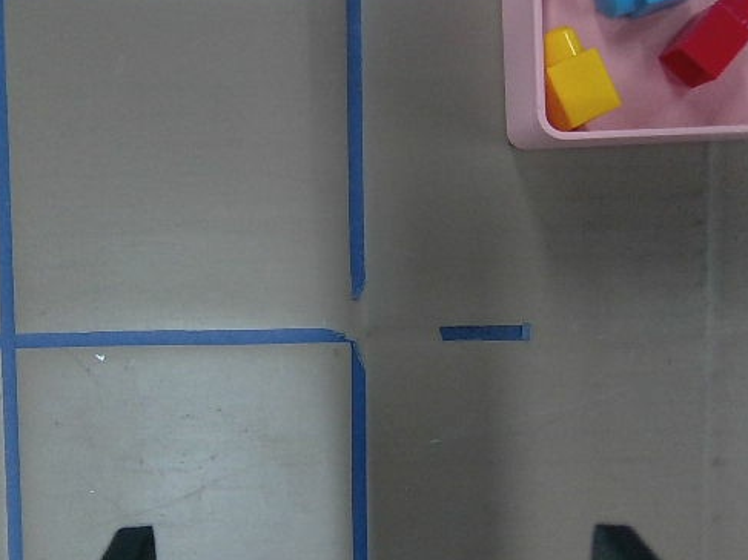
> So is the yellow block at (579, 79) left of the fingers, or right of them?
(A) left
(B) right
(B) right
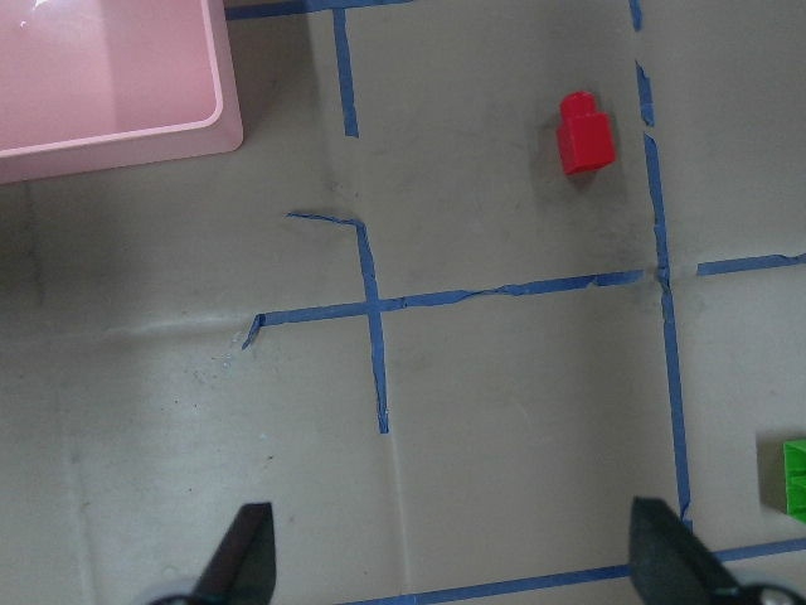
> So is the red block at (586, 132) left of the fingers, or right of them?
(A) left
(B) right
(B) right
